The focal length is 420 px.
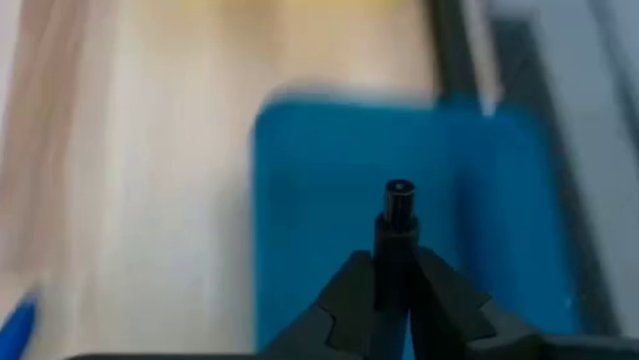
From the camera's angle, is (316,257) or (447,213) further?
(447,213)

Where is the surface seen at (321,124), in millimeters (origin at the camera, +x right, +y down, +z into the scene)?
(1, -22, 171)

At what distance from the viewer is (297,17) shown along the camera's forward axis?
0.809 feet

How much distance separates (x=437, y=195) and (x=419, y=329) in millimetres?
148

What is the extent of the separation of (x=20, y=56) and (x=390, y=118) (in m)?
0.174

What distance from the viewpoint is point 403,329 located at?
9.4 cm

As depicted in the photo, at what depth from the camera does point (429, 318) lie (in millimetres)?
79

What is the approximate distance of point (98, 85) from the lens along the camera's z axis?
0.206 meters

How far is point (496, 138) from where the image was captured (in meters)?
0.185

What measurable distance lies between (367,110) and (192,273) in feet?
0.343

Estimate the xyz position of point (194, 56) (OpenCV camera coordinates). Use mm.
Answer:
(-64, -64, 223)

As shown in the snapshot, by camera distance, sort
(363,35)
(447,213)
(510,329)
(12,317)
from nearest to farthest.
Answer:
(510,329) < (12,317) < (447,213) < (363,35)

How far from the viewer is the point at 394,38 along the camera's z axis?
0.259 m

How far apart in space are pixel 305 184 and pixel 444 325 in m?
0.146

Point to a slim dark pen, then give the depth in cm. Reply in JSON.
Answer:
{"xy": [398, 206], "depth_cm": 9.1}

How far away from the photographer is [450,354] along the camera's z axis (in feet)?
0.226

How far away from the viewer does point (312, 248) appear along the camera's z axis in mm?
205

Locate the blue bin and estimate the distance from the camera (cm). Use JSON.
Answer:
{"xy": [329, 219], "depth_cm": 21.1}

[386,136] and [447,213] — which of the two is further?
[447,213]
